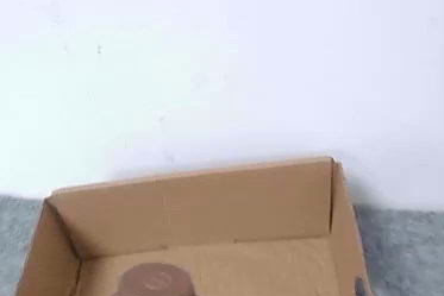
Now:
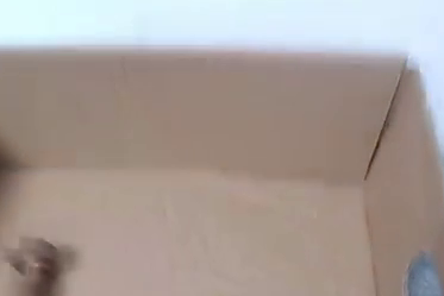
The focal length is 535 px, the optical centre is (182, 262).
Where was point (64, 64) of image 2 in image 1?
[128, 191]
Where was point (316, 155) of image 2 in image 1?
[295, 222]
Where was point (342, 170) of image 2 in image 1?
[315, 230]
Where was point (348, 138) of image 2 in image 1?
[313, 209]
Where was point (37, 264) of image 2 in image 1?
out of view
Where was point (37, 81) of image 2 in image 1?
[111, 202]
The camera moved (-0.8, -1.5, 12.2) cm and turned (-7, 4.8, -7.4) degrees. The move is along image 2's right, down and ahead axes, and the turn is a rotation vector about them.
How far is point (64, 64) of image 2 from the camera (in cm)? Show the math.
Same point in image 1: (128, 191)
Lens distortion: small
Corrected for the turn = (128, 191) rotated by (7, -4.8, 7.4) degrees = (95, 112)
Shift in y = 112 − 64 = 48 px
Pixels from centre = 112 − 262 = -150 px
Depth = (focal length × move down − pixels from centre × move ahead) ÷ shift = (535 × (-1.5) − (-150) × 12.2) ÷ 48 = (-802.5 − (-1830)) ÷ 48 = 1027.5 ÷ 48 = 21.4 cm
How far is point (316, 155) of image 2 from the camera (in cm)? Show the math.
Same point in image 1: (295, 222)
Lens distortion: small
Corrected for the turn = (295, 222) rotated by (7, -4.8, 7.4) degrees = (259, 169)
Shift in x = 259 − 316 = -57 px
Pixels from centre = 259 − 182 = 77 px
Depth = (focal length × move right − pixels from centre × move ahead) ÷ shift = (535 × (-0.8) − 77 × 12.2) ÷ (-57) = (-428 − 939.4) ÷ (-57) = -1367.4 ÷ (-57) = 24.0 cm
